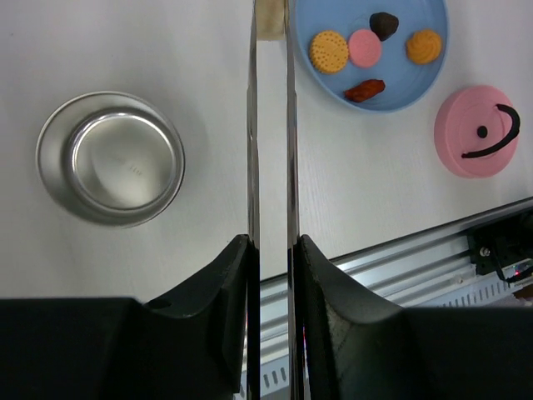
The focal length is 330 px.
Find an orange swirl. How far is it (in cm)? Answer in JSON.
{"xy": [425, 46], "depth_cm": 38.9}
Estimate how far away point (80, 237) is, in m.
0.330
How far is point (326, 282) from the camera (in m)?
0.090
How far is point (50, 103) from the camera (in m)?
0.316
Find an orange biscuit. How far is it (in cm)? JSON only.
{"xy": [328, 52], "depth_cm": 36.7}
